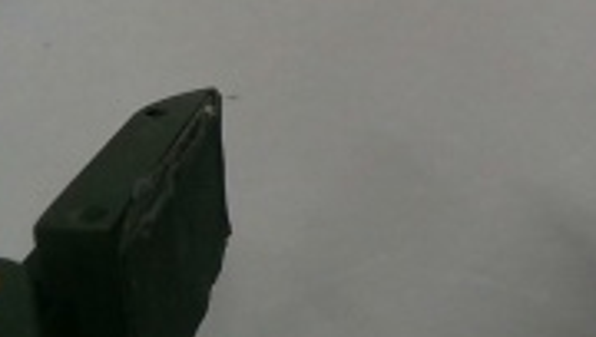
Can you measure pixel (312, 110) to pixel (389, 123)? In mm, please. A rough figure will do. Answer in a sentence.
The segment joining pixel (312, 110) and pixel (389, 123) has a length of 14 millimeters.
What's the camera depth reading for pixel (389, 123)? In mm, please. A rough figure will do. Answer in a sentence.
The distance between the lens and pixel (389, 123) is 131 millimeters.
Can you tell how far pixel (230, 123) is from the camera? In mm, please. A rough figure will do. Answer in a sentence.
The distance between the camera and pixel (230, 123) comes out to 134 millimeters.
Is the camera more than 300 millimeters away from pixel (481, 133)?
No.
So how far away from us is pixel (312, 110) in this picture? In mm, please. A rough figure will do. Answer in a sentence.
Pixel (312, 110) has a depth from the camera of 133 millimeters.
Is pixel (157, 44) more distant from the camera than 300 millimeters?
No.
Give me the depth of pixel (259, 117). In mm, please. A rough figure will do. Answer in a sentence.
Looking through the camera, pixel (259, 117) is about 134 millimeters away.
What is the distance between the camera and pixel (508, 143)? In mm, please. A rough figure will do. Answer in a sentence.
Pixel (508, 143) lies at roughly 127 millimeters from the camera.
